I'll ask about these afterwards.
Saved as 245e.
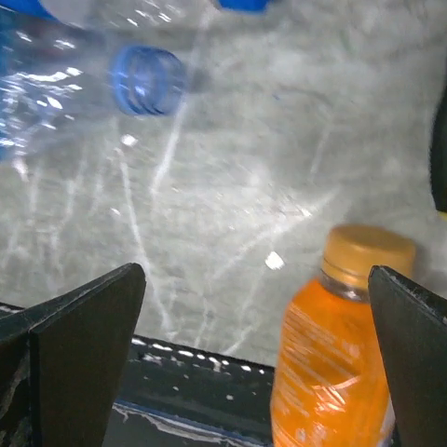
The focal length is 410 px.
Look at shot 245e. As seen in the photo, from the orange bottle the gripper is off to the left.
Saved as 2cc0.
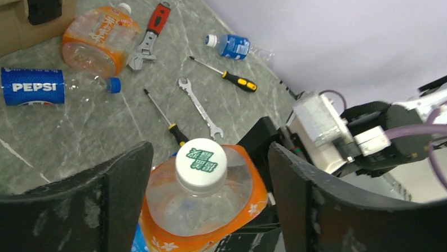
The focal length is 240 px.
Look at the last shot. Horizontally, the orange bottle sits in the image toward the left.
